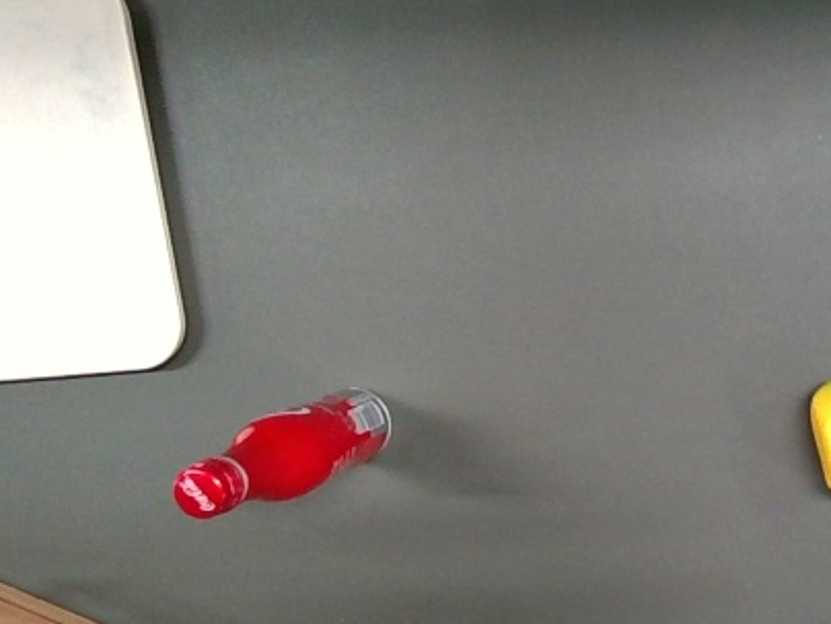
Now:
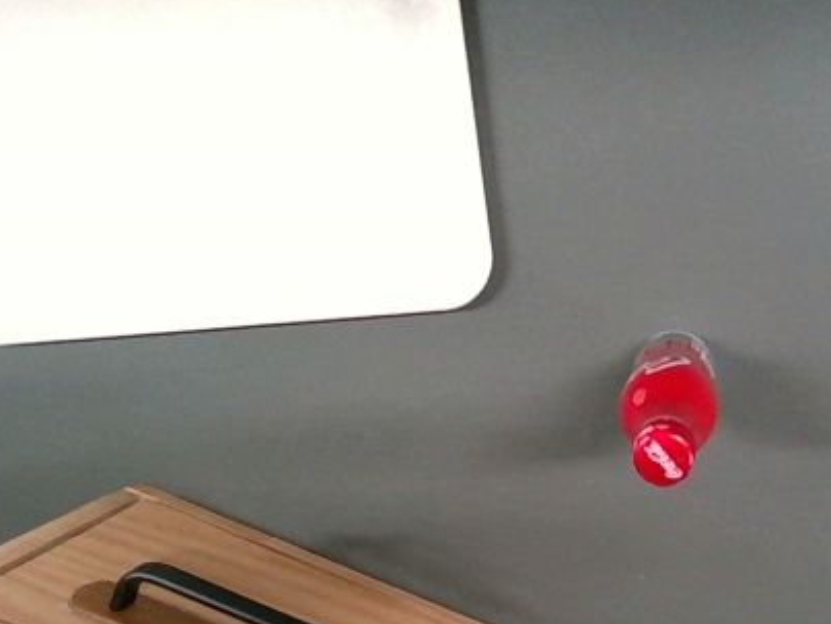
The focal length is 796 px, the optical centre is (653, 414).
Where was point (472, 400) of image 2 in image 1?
[177, 452]
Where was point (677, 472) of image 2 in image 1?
[210, 506]
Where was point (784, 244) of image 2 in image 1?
[446, 308]
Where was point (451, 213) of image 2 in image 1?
[148, 282]
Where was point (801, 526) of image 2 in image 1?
[486, 572]
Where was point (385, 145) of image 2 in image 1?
[89, 222]
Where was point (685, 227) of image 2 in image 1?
[358, 294]
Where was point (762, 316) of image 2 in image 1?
[432, 374]
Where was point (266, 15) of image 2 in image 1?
out of view
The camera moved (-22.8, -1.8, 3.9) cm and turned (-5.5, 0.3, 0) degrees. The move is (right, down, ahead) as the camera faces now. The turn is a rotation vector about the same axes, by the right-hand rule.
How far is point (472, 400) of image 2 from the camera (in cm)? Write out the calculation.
In image 1: (177, 452)
Lens distortion: small
With the camera's turn undone = (177, 452) rotated by (5.5, -0.3, 0) degrees = (171, 376)
Shift in x = 171 - 472 = -301 px
Pixels from centre = 171 - 653 = -482 px
Depth = (focal length * move right - pixels from centre * move ahead) / shift = (796 * (-22.8) - (-482) * 3.9) / (-301) = (-18148.8 - (-1879.8)) / (-301) = -16269 / (-301) = 54.0 cm
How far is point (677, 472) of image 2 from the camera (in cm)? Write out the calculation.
In image 1: (210, 506)
Lens distortion: small
With the camera's turn undone = (210, 506) rotated by (5.5, -0.3, 0) degrees = (207, 429)
Shift in x = 207 - 677 = -470 px
Pixels from centre = 207 - 653 = -446 px
Depth = (focal length * move right - pixels from centre * move ahead) / shift = (796 * (-22.8) - (-446) * 3.9) / (-470) = (-18148.8 - (-1739.4)) / (-470) = -16409.4 / (-470) = 34.9 cm
